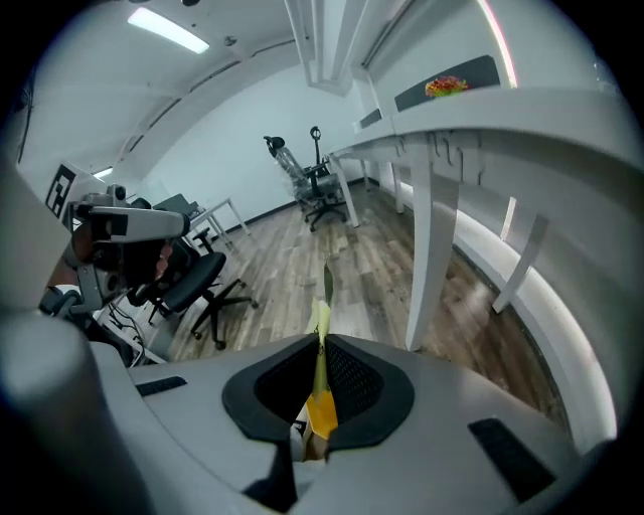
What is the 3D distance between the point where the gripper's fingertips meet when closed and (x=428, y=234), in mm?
212

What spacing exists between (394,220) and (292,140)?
2.280 metres

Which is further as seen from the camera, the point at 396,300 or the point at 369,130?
the point at 396,300

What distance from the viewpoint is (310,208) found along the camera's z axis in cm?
245.7

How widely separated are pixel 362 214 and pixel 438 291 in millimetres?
1498

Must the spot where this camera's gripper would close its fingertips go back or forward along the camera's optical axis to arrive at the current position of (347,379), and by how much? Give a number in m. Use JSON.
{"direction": "back", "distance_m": 0.034}

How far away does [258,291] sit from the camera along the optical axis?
123.8 cm

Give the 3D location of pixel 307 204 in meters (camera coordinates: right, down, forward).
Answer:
(-0.271, -1.009, 2.701)

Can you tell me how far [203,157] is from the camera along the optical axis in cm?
221.9

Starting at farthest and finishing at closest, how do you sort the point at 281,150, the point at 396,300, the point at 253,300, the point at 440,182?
the point at 281,150 > the point at 253,300 > the point at 396,300 > the point at 440,182

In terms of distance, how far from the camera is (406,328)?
0.616 meters

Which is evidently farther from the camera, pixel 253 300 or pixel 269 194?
pixel 269 194

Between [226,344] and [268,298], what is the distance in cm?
45.3

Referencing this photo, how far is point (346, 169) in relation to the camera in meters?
2.640

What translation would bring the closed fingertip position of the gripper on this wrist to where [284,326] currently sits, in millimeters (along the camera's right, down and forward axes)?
(-224, 355, 764)

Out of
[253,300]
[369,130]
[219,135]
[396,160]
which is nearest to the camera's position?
[369,130]

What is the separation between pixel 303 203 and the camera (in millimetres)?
2718

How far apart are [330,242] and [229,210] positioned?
2.826 m

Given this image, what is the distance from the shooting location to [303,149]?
7.671 ft

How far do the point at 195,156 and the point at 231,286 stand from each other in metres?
3.023

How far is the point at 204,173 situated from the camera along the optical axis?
240.3cm

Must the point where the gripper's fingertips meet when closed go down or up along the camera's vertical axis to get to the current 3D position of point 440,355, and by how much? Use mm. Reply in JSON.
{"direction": "down", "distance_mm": 336}

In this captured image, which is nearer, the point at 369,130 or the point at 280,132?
the point at 369,130

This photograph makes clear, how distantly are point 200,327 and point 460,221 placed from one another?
2322 millimetres

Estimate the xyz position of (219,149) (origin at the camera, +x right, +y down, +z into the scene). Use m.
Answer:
(-1.935, -2.088, 2.190)

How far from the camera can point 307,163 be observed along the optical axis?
2487mm

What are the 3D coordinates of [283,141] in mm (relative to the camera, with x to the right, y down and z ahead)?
(-470, -1430, 1543)
